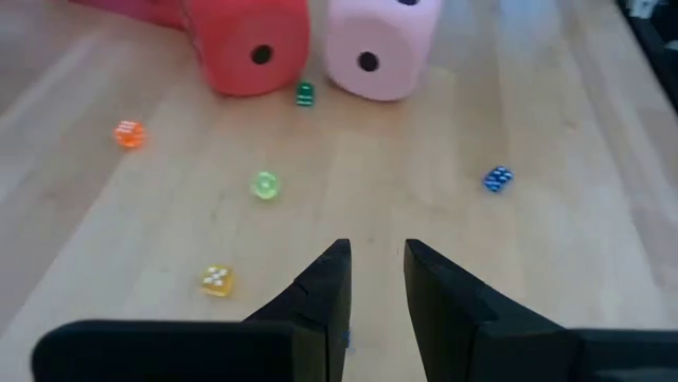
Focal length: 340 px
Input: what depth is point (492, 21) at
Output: About 408 millimeters.
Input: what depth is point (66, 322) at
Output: About 175 millimeters.
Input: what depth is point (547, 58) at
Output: About 382 millimeters.
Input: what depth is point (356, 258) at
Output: About 219 millimeters.
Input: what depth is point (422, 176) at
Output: About 263 millimeters.
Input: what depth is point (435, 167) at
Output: About 271 millimeters.
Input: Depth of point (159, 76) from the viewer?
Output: About 277 millimeters.
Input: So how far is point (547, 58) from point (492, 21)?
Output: About 79 millimeters.
